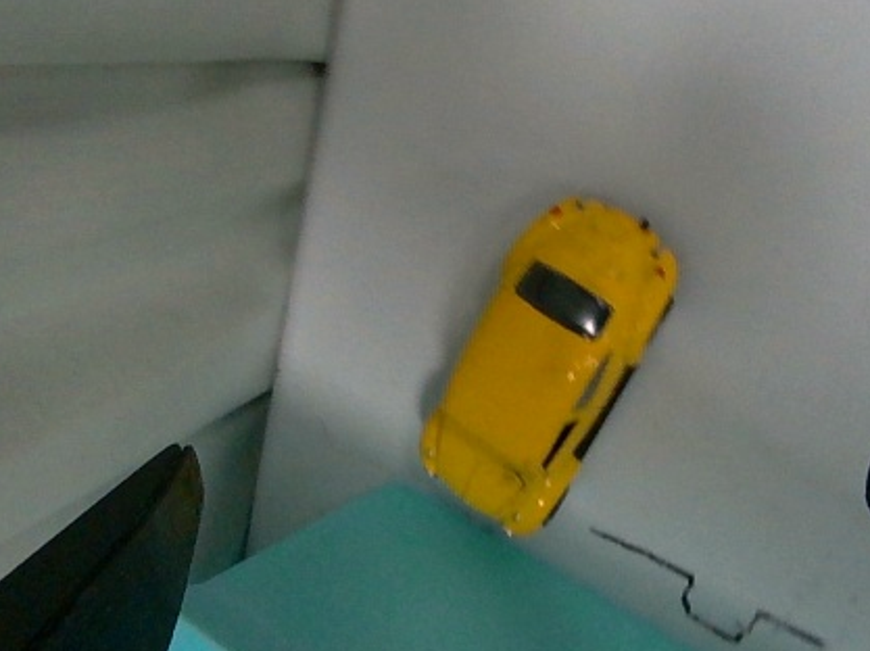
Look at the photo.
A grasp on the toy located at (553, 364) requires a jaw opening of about 4.3 cm.
